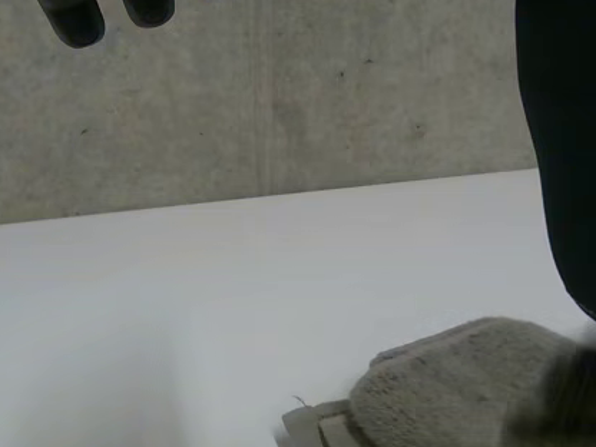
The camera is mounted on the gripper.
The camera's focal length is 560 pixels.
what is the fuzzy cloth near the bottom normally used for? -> drying or wiping things
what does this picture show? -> a greyish fuzzy cloth sits on a plain white surface in front of a concrete wall, with dark gripper parts at the edges of the view.
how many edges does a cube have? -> twelve
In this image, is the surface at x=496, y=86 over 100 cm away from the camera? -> Nope.
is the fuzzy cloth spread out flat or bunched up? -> it looks bunched up rather than spread out flat.
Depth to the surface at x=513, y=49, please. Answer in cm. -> 75.2 cm.
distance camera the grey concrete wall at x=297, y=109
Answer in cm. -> 69.9 cm.
